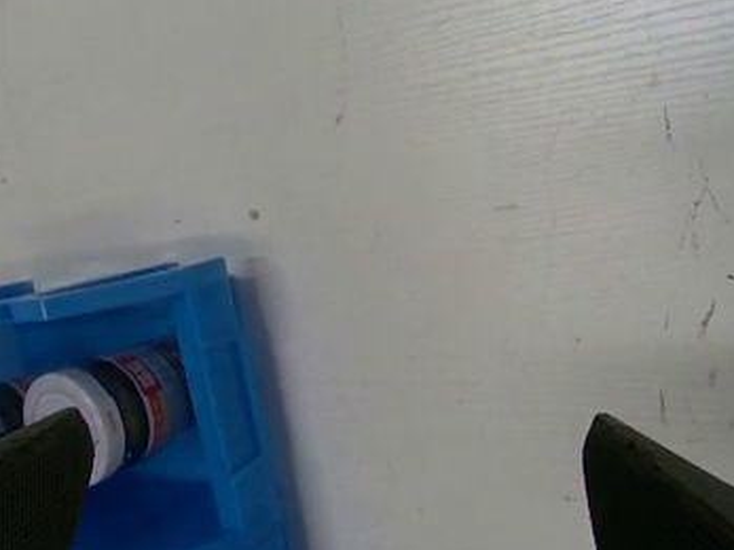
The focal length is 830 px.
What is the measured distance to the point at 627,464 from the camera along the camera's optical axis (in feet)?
0.402

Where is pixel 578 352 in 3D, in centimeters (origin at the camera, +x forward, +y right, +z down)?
(37.4, 9.6, 3.5)

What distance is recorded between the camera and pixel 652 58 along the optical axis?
33.9 centimetres

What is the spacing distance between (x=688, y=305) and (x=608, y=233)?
0.148 feet

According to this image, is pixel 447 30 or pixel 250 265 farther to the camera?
pixel 250 265

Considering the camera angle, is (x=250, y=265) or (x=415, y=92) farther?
(x=250, y=265)

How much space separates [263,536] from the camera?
437mm

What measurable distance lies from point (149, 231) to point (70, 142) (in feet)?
0.261

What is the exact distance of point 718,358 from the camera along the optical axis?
0.343 metres

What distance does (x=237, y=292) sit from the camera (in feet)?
1.540

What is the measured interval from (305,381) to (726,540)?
14.87 inches

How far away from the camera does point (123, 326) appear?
0.518 m

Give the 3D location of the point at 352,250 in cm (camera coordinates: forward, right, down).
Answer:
(42.6, -0.8, -1.2)

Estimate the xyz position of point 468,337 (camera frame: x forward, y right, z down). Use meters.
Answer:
(0.402, 0.049, 0.031)

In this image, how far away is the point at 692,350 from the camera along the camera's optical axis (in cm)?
34.8

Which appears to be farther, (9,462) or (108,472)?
(108,472)

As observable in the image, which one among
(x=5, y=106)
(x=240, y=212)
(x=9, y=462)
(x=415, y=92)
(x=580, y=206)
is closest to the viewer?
(x=9, y=462)

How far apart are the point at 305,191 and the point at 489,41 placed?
122 millimetres

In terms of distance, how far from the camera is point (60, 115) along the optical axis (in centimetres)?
51.7

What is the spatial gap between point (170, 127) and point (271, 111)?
0.072 m

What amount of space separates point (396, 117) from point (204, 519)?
9.59 inches

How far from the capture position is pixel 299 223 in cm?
44.0

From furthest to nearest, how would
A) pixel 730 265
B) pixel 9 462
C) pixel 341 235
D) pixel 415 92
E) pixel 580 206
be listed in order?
1. pixel 341 235
2. pixel 415 92
3. pixel 580 206
4. pixel 730 265
5. pixel 9 462
